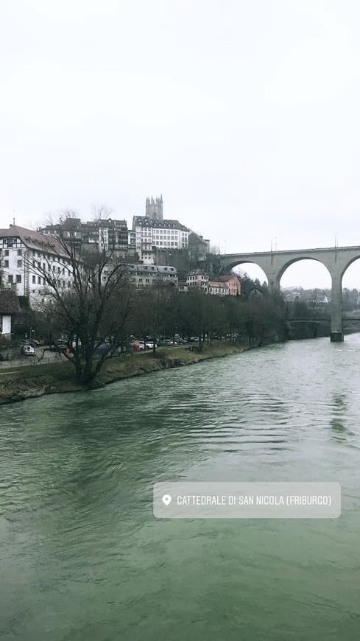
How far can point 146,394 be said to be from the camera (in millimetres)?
23500

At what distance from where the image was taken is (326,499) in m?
9.57

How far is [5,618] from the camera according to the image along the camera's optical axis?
583 cm

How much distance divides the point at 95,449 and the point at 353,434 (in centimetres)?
780

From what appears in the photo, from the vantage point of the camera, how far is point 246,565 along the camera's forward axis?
7.07 meters

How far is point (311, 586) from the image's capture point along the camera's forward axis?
6.51m

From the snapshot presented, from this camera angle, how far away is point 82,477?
11.0 meters

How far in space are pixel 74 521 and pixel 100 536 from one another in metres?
0.84

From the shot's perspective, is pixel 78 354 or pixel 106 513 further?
pixel 78 354

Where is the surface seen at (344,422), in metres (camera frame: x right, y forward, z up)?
(5.70, 16.45, -3.53)

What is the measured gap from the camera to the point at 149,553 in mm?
7422

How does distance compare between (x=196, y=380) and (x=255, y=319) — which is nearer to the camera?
(x=196, y=380)

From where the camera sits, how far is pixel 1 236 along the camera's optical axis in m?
58.1

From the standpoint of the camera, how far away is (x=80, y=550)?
7531 mm

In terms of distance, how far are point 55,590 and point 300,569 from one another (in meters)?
3.47

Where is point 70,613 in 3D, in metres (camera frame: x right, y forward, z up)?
(-1.36, 5.90, -3.63)

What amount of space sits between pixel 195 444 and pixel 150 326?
2853 centimetres

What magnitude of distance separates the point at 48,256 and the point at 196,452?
53134 millimetres

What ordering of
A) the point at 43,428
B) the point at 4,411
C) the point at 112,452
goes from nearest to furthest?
the point at 112,452, the point at 43,428, the point at 4,411

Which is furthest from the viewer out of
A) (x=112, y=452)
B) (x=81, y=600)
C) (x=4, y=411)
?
(x=4, y=411)

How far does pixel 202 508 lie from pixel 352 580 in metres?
3.28

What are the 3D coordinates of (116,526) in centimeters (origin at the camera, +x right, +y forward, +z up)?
(-111, 835, -361)

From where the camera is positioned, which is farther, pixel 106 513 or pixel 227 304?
pixel 227 304
